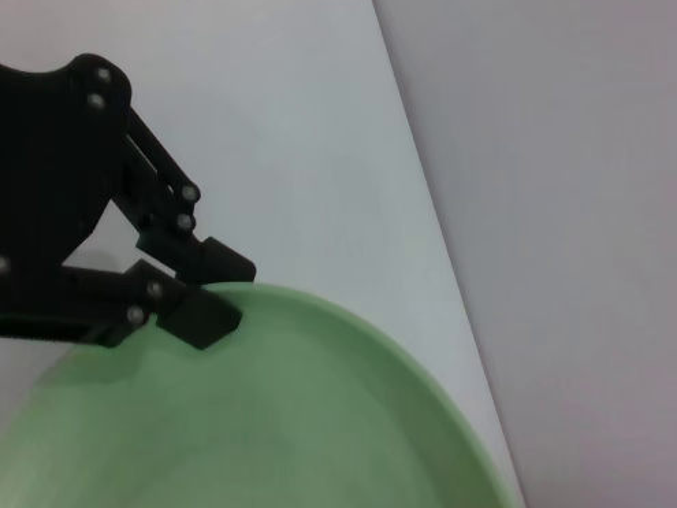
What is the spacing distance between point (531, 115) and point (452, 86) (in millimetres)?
69

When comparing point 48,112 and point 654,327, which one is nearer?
point 48,112

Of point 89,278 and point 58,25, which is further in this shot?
point 58,25

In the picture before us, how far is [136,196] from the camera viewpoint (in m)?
0.230

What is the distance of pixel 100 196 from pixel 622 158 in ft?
1.106

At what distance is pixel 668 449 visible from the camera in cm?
45.8

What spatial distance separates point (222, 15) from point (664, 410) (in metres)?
0.335

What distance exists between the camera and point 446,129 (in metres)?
0.560

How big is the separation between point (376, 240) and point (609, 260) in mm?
133

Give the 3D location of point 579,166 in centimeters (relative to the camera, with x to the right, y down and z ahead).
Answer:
(14.0, -5.1, 48.4)

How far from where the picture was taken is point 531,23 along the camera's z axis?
0.502m

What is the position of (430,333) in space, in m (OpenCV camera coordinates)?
(0.055, 0.047, 0.495)

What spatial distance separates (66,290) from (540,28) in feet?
1.257

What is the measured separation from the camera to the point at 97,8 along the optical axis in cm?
43.4

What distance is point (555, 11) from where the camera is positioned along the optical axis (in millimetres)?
489

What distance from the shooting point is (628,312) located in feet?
1.534

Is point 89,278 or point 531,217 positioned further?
point 531,217

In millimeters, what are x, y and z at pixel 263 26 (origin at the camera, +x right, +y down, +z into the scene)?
(-46, -140, 507)

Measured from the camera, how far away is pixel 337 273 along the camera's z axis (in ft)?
1.531

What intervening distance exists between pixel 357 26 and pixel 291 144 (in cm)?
12.8

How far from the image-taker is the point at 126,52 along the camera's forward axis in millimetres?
434
